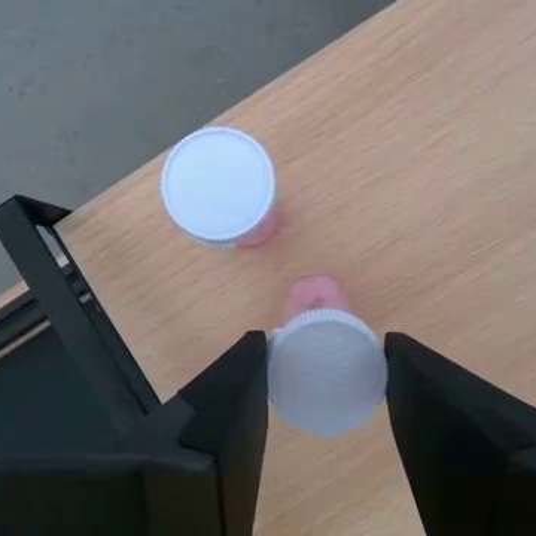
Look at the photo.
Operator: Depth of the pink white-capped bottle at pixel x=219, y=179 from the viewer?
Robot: 10.8 cm
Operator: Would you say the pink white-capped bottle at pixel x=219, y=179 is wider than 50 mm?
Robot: no
